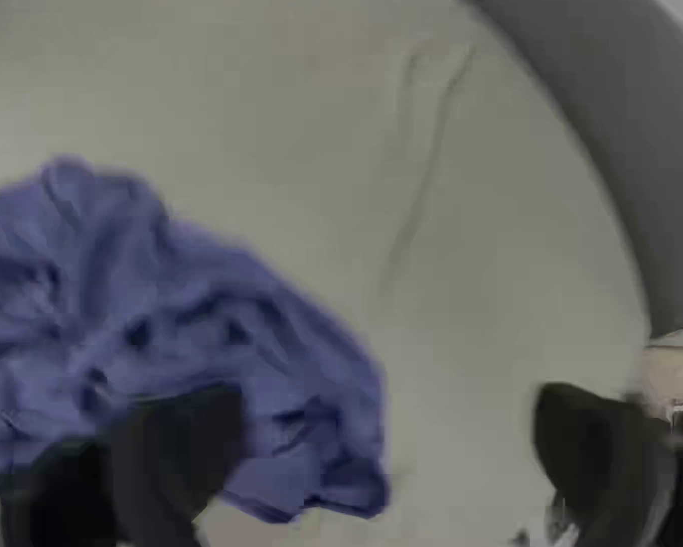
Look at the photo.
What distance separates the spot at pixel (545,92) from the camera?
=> 584 millimetres.
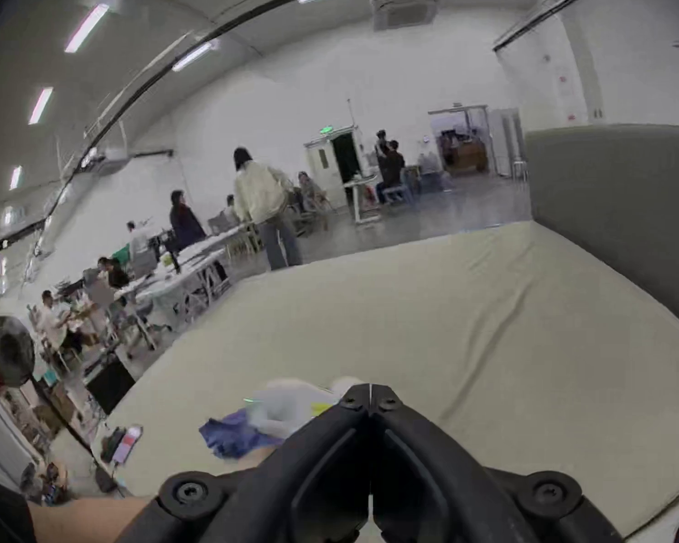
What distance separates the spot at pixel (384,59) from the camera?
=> 5339 millimetres.
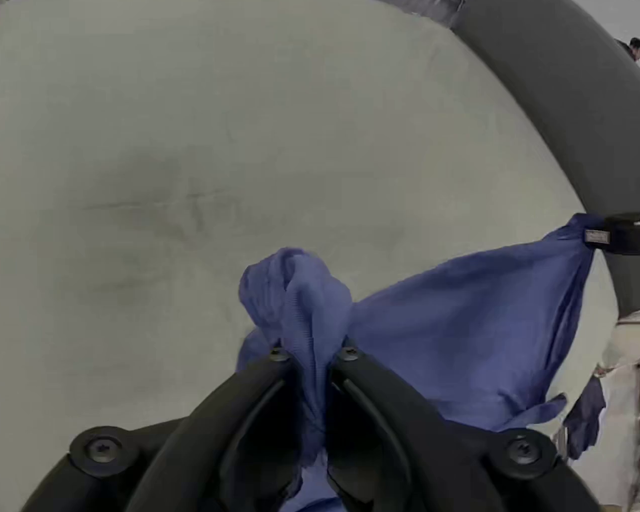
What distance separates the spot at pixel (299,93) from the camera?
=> 448 millimetres.
